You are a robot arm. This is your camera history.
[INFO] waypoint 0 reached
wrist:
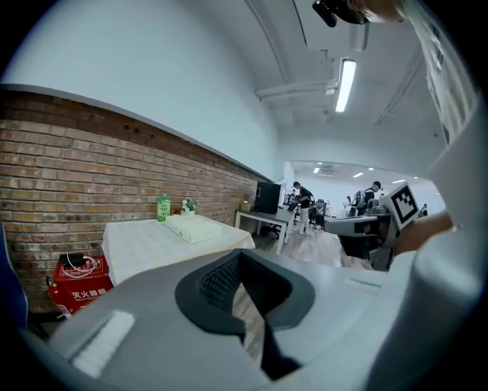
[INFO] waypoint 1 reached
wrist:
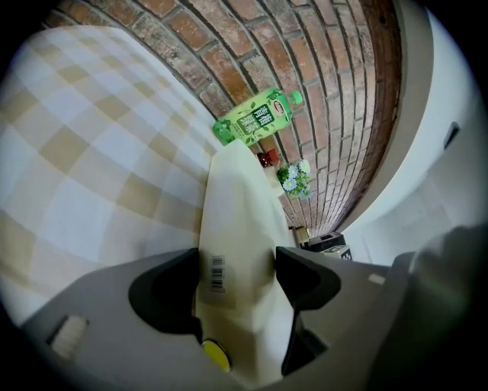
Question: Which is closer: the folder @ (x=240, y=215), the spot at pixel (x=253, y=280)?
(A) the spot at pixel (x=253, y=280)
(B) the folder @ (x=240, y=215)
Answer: (A)

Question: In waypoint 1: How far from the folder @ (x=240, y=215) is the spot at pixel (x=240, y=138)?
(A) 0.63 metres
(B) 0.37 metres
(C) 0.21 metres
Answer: (C)

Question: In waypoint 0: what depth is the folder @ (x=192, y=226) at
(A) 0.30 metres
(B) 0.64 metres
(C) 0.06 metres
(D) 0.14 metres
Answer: (B)

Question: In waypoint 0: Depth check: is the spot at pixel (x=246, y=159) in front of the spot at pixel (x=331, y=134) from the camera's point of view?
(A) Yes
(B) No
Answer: (A)

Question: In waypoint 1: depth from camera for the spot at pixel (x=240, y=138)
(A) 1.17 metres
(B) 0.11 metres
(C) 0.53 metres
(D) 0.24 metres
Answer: (D)

